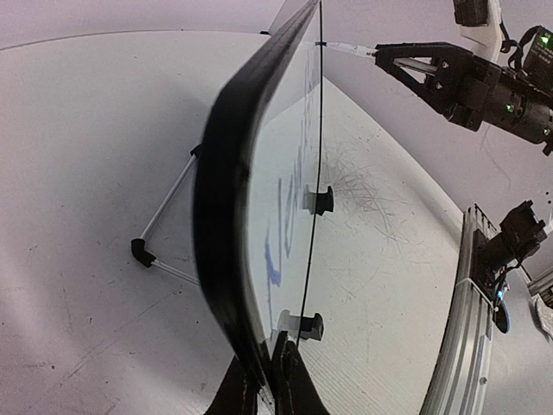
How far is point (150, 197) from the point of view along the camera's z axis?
0.855 feet

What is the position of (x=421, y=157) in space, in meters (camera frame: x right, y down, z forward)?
(0.382, -0.111, 0.668)

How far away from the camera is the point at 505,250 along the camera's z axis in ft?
1.402

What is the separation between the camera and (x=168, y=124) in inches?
13.13

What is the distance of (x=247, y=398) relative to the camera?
6.3 centimetres

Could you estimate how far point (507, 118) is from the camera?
0.701ft

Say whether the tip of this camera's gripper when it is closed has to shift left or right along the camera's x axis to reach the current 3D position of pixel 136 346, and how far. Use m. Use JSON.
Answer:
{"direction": "left", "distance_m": 0.095}

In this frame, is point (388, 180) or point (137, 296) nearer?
point (137, 296)

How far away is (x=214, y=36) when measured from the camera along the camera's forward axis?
0.576m

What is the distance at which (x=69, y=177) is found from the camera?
0.752 feet

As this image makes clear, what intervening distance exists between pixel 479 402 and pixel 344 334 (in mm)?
244

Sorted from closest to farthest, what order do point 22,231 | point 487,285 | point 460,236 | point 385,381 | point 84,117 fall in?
1. point 22,231
2. point 385,381
3. point 84,117
4. point 487,285
5. point 460,236

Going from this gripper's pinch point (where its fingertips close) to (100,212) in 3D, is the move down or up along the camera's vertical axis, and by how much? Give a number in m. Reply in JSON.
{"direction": "up", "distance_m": 0.043}

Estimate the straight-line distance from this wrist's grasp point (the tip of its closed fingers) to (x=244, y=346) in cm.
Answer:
4.8

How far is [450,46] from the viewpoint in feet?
0.667

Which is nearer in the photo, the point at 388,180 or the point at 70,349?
the point at 70,349

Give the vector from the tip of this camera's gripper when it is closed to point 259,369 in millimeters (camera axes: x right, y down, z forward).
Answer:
(-3, -12, -31)

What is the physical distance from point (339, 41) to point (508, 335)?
789 mm

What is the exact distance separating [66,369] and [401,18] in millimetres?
839

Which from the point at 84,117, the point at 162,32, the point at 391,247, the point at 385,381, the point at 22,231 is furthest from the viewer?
the point at 162,32

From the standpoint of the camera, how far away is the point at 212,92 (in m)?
0.421

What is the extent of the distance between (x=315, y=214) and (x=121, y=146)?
23.5 cm

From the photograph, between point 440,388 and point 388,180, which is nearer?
point 440,388

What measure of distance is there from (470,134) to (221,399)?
0.739 metres

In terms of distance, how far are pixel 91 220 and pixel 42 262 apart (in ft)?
0.186

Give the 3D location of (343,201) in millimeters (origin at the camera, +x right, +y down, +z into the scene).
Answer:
(102, 0, 397)

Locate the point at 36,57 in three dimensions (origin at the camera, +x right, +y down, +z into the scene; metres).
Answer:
(-0.337, -0.210, 0.298)
